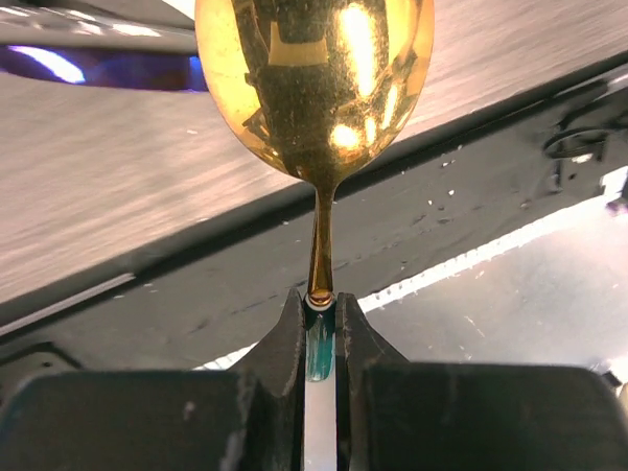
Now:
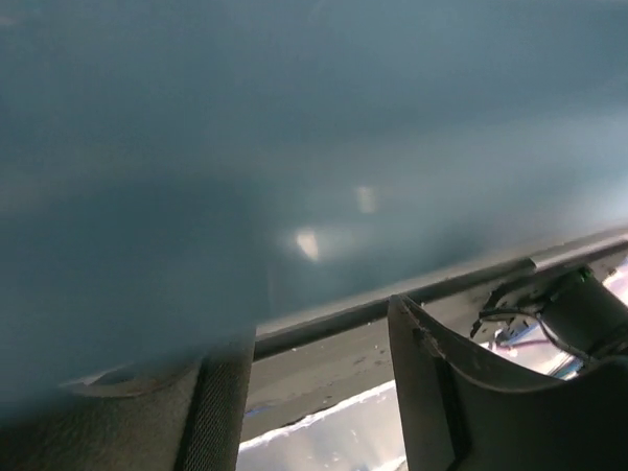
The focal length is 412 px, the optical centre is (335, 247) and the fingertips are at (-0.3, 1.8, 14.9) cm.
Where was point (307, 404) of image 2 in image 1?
[386, 269]
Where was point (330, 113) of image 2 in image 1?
out of view
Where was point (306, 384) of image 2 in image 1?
[369, 245]
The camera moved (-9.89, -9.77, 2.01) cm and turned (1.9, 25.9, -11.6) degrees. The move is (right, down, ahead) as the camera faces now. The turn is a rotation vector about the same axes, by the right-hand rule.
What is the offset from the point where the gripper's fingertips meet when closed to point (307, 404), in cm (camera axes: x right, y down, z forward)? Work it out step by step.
Same point in image 1: (386, 269)
Lens distortion: small
Corrected for the turn = (386, 269) rotated by (-1.9, -25.9, 11.6) degrees = (188, 275)
Parallax in y = 275 − 404 = -129 px
Pixels from centre = 275 − 247 = 28 px
Depth = (focal length × move down − pixels from centre × move ahead) / parallax = (412 × (-9.77) − 28 × 2.01) / (-129) = (-4025.24 − 56.28) / (-129) = -4081.52 / (-129) = 31.6 cm
Right of the camera = (x − centre x) × depth / focal length = (307 − 335) × 31.6 / 412 = -2.1 cm
Down from the camera = (y − centre y) × depth / focal length = (404 − 247) × 31.6 / 412 = 12.0 cm
From the fingertips = (right, down, depth) − fingertips = (-2.1, 12.0, 31.6) − (-0.3, 1.8, 14.9) = (-1.8, 10.2, 16.7) cm
Would the fingertips close on that exact spot? no
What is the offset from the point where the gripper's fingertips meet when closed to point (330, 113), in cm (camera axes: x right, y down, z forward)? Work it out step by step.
Same point in image 1: out of view, so can't triangulate
Depth ≈ 14.0 cm
Right of the camera = (x − centre x) × depth / focal length = (330 − 335) × 14.0 / 412 = -0.2 cm
Down from the camera = (y − centre y) × depth / focal length = (113 − 247) × 14.0 / 412 = -4.6 cm
From the fingertips = (right, down, depth) − fingertips = (-0.2, -4.6, 14.0) − (-0.3, 1.8, 14.9) = (0.1, -6.4, -0.9) cm
Would the fingertips close on that exact spot? no
